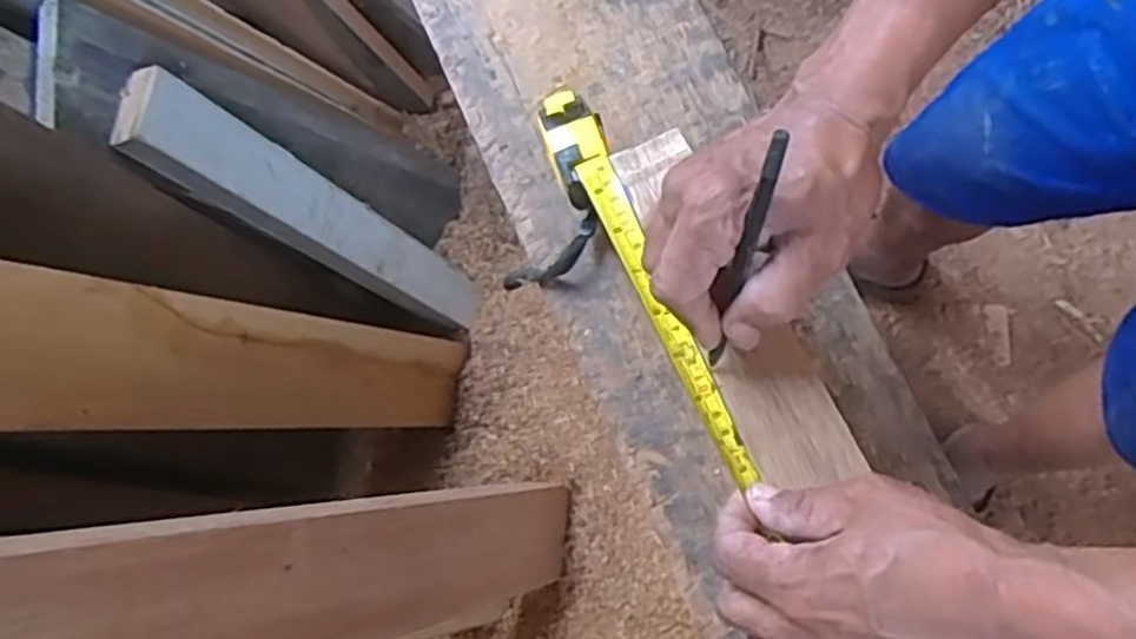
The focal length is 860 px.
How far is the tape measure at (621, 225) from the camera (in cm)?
48.4
